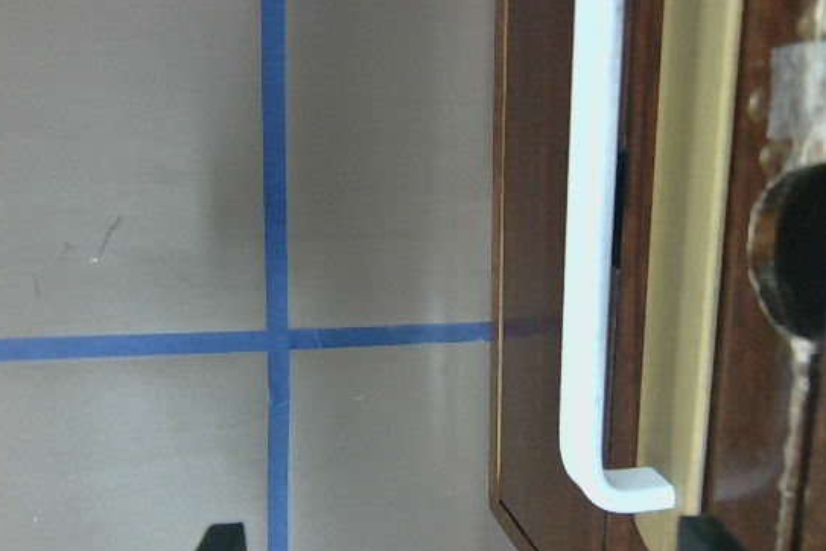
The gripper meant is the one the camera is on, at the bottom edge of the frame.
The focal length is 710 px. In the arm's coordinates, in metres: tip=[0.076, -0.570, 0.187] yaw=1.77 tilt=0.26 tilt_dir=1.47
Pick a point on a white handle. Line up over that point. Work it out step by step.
White handle: pixel (618, 490)
Going straight down, the gripper lands at: (334, 334)
Offset right in the picture ≈ 0.055 m
Offset up in the picture ≈ -0.010 m
Picture right, in the arm's axes = (cos(yaw), sin(yaw)) = (cos(1.77), sin(1.77)) = (-0.198, 0.980)
Picture up, in the arm's axes = (-sin(yaw), cos(yaw)) = (-0.980, -0.198)
Move = offset right × picture right + offset up × picture up = 0.055 × (-0.198, 0.980) + (-0.010) × (-0.980, -0.198) = (-0.001, 0.056) m
Goal = tip + move = (0.076, -0.570) + (-0.001, 0.056) = (0.075, -0.514) m
Distance to move = √((-0.001)² + 0.056²) = 0.056 m
Lined up already (within 0.02 m)? 0.056 ≥ 0.02, so no
